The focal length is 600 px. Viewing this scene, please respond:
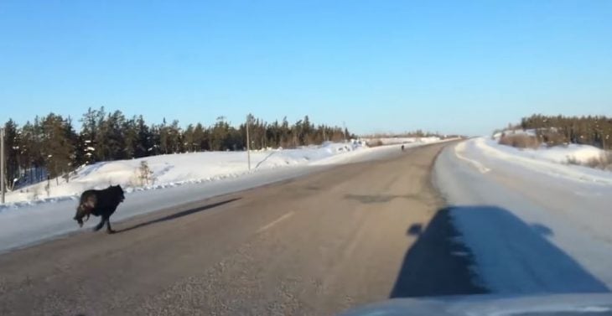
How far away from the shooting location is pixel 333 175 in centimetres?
3098

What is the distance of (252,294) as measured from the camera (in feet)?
22.6

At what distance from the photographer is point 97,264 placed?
8805 millimetres

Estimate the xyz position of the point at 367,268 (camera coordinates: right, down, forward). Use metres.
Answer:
(0.84, 1.51, 8.27)

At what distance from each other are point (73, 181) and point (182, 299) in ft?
207

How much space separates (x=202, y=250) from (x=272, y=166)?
41.5 meters

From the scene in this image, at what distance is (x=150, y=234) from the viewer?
11.8m

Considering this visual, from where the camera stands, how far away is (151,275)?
797 cm

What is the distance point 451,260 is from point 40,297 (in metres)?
5.45

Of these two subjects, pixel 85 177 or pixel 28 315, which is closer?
pixel 28 315

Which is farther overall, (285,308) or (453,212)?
(453,212)

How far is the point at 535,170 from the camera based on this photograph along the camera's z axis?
96.9 ft

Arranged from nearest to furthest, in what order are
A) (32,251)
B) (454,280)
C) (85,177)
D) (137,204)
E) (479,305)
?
(479,305) → (454,280) → (32,251) → (137,204) → (85,177)

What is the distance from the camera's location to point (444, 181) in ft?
81.1

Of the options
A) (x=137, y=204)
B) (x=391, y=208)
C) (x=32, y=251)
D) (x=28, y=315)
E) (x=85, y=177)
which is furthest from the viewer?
(x=85, y=177)

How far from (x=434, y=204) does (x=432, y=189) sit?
16.6 ft

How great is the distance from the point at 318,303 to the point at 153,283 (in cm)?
229

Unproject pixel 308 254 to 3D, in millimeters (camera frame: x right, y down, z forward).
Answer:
(46, 1502, 9414)

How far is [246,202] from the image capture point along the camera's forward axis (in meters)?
18.5

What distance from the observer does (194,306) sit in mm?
6371

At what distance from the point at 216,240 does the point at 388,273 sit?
13.0 ft

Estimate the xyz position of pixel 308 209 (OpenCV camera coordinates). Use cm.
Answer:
(8, 135, 1574)

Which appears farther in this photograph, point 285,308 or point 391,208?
point 391,208
